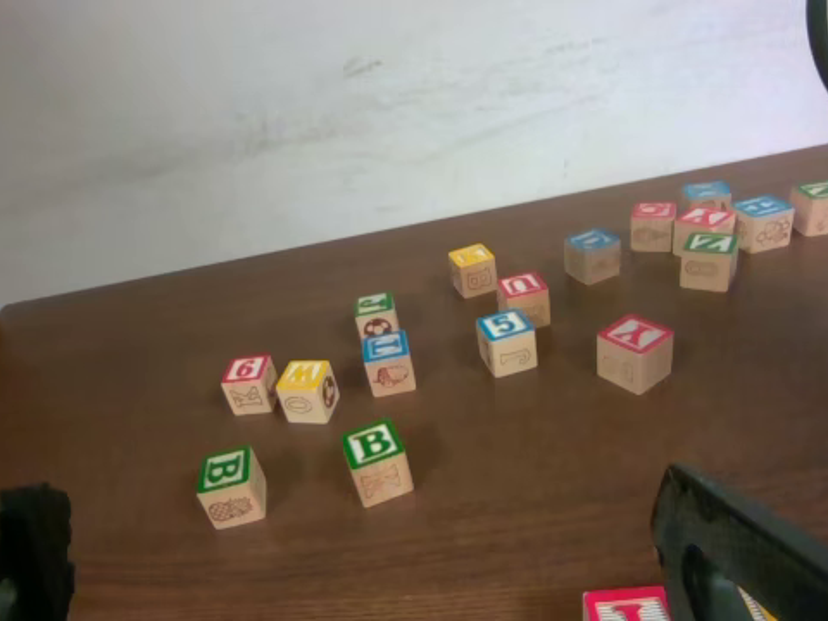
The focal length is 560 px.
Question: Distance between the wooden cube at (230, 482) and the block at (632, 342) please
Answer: Approximately 24.1 centimetres

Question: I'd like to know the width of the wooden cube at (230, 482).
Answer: Approximately 3.8 centimetres

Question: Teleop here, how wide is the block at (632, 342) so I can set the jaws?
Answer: Approximately 4.6 centimetres

